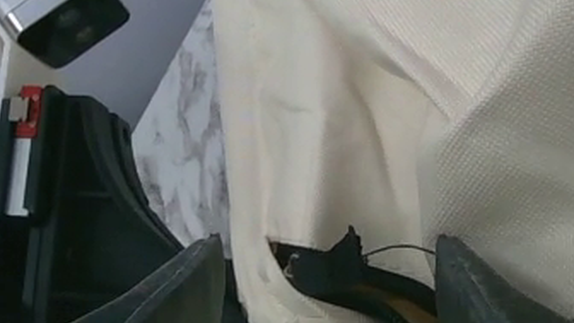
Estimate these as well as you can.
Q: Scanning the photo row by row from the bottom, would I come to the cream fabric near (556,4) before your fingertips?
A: no
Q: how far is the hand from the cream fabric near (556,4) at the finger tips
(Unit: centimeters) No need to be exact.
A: 7 cm
